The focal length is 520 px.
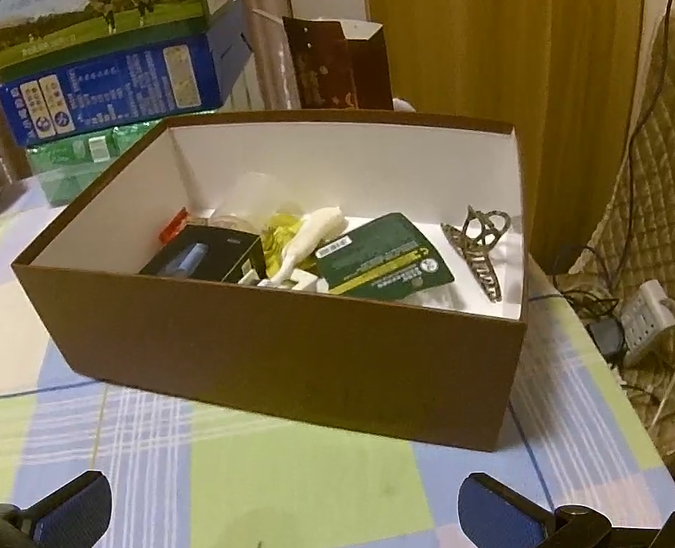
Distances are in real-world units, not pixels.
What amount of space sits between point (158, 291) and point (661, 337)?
686 mm

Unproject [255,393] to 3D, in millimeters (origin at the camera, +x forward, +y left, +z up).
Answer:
(343, 54, -79)

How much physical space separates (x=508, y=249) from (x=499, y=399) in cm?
21.5

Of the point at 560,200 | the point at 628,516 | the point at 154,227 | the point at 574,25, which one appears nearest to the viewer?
the point at 628,516

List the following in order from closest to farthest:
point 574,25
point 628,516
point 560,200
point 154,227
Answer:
1. point 628,516
2. point 154,227
3. point 574,25
4. point 560,200

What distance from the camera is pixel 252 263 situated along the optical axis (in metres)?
0.445

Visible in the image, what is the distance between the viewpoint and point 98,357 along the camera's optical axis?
371mm

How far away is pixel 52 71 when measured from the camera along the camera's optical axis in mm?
517

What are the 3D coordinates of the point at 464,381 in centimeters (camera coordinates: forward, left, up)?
(28.1, -7.0, -5.7)

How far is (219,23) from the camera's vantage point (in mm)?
552

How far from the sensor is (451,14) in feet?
2.345

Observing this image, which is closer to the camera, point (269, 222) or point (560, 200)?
point (269, 222)

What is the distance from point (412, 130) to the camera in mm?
455

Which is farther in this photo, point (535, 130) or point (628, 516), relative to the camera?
point (535, 130)

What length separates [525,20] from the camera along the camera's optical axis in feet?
2.422

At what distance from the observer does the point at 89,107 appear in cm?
55.0

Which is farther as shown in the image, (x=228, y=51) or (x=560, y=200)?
(x=560, y=200)

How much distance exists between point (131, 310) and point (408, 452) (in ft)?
0.656

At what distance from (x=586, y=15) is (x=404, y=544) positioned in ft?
2.755

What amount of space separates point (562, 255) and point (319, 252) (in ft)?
2.467

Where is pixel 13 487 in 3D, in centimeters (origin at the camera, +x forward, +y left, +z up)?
(31.7, 23.9, -15.2)

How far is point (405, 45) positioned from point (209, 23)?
0.327 meters

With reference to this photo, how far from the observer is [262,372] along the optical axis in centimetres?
32.7
